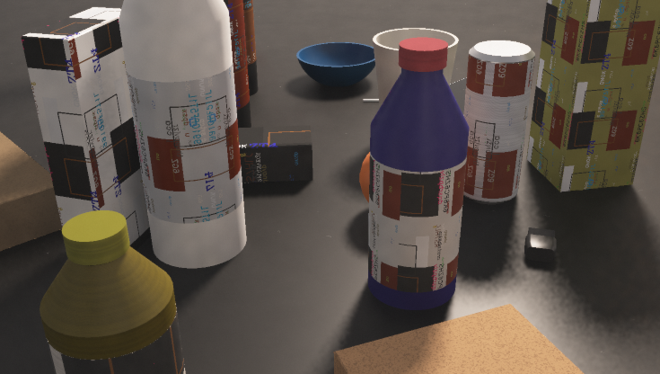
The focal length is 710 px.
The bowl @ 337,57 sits 96.6 centimetres from the camera.
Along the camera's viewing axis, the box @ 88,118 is 48.9 centimetres out.
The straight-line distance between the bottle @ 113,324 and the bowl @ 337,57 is 68.6 centimetres.
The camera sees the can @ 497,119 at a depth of 59.3 centimetres.
